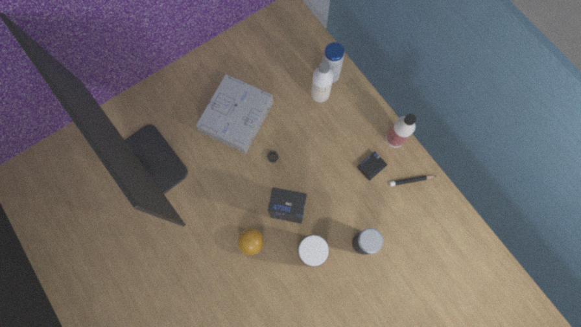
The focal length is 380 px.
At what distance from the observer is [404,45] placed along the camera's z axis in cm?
132.4

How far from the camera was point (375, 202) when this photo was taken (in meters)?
1.15

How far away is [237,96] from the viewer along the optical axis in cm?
117.7

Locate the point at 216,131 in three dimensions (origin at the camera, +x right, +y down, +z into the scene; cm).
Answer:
(-22.0, -9.6, 114.8)

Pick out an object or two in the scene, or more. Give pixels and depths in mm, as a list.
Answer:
- can (367, 241): 1002 mm
- box (371, 165): 1159 mm
- bottle (321, 82): 1115 mm
- jar (312, 250): 992 mm

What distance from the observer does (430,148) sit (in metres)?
1.59

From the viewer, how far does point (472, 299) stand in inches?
42.43

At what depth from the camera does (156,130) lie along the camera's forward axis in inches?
47.49

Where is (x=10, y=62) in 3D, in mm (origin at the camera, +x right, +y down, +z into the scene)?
(-668, -241, 915)

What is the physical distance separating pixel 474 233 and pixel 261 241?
62.3 centimetres

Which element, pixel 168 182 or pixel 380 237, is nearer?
pixel 380 237

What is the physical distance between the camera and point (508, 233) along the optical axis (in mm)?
1448

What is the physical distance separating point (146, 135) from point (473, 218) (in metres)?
1.03

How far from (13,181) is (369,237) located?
1080mm

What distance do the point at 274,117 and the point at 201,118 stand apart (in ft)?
0.74

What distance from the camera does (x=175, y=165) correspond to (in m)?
1.18

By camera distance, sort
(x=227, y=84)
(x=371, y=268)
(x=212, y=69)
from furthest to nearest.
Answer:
(x=212, y=69) → (x=227, y=84) → (x=371, y=268)

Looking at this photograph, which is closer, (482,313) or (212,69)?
(482,313)
